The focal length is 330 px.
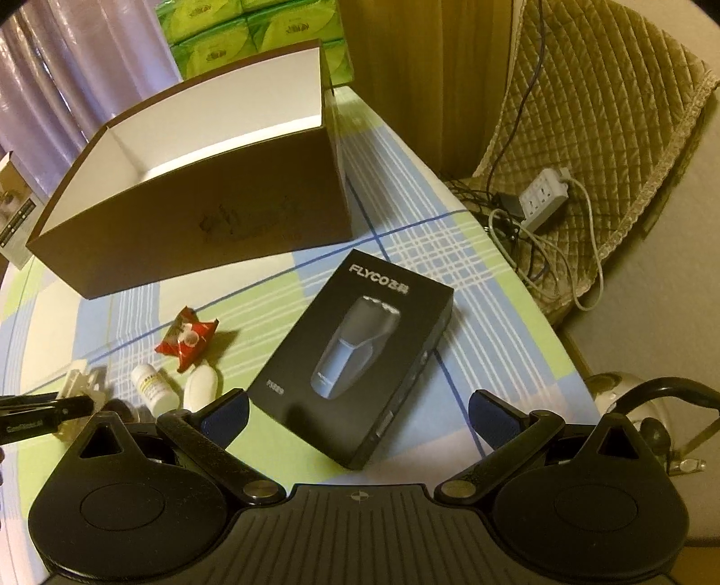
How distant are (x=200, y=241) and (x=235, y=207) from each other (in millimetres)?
55

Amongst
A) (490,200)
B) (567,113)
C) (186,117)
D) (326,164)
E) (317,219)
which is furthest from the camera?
(490,200)

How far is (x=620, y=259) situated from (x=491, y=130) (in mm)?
496

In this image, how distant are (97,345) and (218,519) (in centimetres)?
35.8

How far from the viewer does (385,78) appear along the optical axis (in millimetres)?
595

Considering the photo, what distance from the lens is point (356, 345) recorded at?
0.663 ft

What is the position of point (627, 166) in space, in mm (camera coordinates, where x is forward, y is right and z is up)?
(400, 460, 248)

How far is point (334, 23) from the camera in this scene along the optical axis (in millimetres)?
361

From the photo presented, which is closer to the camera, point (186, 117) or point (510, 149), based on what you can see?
point (186, 117)

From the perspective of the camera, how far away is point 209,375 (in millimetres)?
244

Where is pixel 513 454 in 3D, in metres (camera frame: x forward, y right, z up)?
(0.067, 0.036, -0.033)

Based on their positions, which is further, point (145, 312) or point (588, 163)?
point (588, 163)

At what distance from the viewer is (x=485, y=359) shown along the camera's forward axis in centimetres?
23.1

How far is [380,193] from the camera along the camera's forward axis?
322mm

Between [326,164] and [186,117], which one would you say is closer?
[326,164]

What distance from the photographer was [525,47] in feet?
1.556

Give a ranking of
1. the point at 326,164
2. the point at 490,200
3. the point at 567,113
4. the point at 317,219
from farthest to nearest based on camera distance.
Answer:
the point at 490,200 → the point at 567,113 → the point at 317,219 → the point at 326,164

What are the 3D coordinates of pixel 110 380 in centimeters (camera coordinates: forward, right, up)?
(26.6, -25.0, -7.0)

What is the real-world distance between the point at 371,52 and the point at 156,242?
57.0 cm

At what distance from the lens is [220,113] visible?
1.243ft

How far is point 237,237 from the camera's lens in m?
0.275

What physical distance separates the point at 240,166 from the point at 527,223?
0.603 meters

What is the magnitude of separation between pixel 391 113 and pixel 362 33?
0.717 ft
